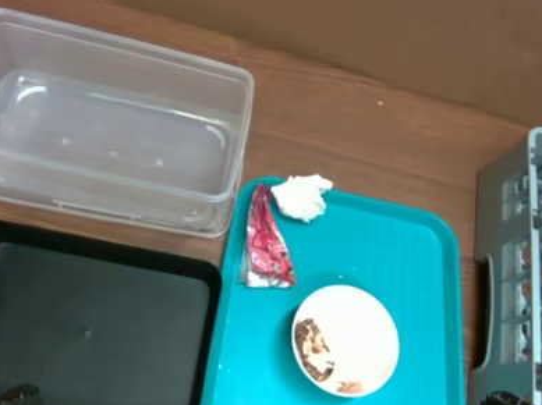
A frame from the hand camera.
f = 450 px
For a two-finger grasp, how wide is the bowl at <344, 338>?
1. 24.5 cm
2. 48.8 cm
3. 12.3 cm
3
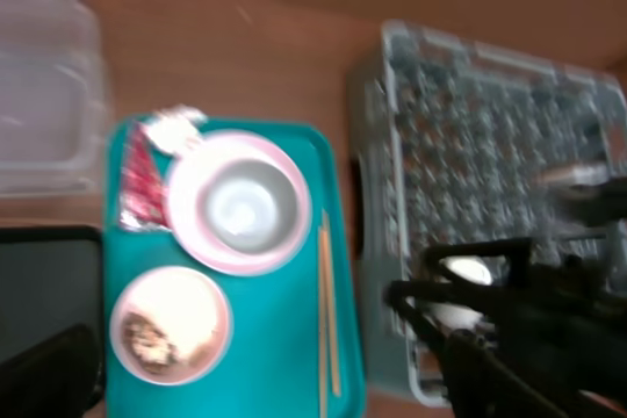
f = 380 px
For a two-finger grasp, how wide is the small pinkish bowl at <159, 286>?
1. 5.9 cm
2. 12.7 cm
2
